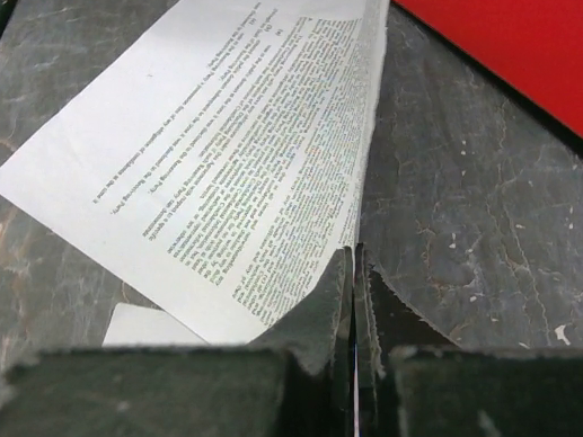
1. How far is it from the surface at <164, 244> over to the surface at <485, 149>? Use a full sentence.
The Euclidean distance from the surface at <164, 244> to the surface at <485, 149> measures 195 millimeters.
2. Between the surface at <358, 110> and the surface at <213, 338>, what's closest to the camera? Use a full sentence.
Of the surface at <358, 110> and the surface at <213, 338>, the shallower in depth is the surface at <213, 338>.
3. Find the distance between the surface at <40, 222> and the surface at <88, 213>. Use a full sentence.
The estimated distance from the surface at <88, 213> to the surface at <40, 222> is 24 millimeters.
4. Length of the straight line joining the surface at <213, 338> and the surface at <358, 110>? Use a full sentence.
Measured in 3D, the distance from the surface at <213, 338> to the surface at <358, 110> is 154 millimeters.
